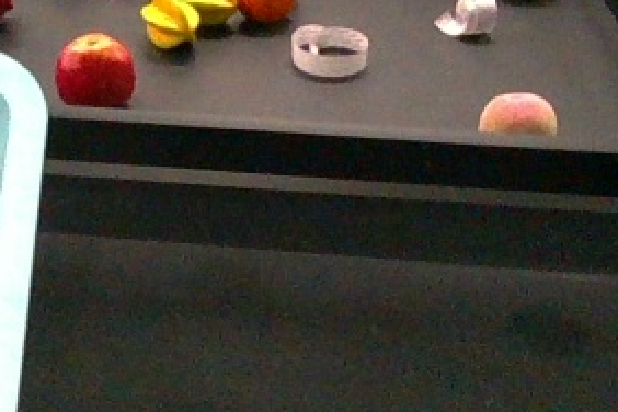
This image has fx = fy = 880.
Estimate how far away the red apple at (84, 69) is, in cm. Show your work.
Physical span ≈ 9.6 cm
Edges: (55, 69), (136, 69)
Apparent span = 136 − 55 = 81 px
Depth = focal length × physical span / apparent span = 880 × 9.6 / 81 = 104.3 cm
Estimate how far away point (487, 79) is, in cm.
113.6
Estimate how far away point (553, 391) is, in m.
0.687
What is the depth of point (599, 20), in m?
1.300
